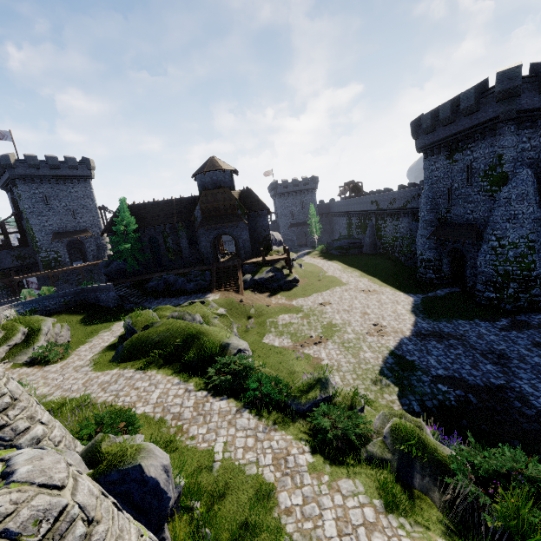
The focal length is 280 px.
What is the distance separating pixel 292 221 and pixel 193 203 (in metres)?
36.7

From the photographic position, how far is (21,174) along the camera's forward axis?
40.8 meters

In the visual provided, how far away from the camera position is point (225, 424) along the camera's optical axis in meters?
9.82

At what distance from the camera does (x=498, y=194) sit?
2122 cm

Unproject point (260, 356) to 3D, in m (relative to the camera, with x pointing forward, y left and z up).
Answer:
(18.41, 0.68, -5.68)

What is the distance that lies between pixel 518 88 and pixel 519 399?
19.7 m

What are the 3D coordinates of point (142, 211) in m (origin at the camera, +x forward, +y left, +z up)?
(37.10, 16.98, 7.87)

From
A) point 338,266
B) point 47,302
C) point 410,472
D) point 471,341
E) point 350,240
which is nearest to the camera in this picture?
point 410,472

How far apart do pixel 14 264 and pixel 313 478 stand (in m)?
53.1

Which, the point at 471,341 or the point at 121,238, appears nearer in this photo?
the point at 471,341

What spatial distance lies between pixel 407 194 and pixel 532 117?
17.8 metres

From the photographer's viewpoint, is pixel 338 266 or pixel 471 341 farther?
pixel 338 266

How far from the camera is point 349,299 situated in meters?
27.5

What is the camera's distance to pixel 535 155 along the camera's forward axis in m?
20.4

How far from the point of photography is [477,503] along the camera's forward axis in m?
6.90

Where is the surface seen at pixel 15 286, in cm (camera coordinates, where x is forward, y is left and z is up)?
(4006, 3650, -223)

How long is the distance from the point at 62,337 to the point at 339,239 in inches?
1884

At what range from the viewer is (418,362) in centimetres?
1571

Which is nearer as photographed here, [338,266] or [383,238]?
[338,266]

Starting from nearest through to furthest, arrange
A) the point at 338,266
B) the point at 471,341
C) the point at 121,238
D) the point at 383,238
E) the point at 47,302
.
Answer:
the point at 471,341, the point at 47,302, the point at 121,238, the point at 338,266, the point at 383,238

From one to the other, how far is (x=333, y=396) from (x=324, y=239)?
208 feet

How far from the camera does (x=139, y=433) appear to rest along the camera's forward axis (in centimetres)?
870

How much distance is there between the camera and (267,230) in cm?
3826
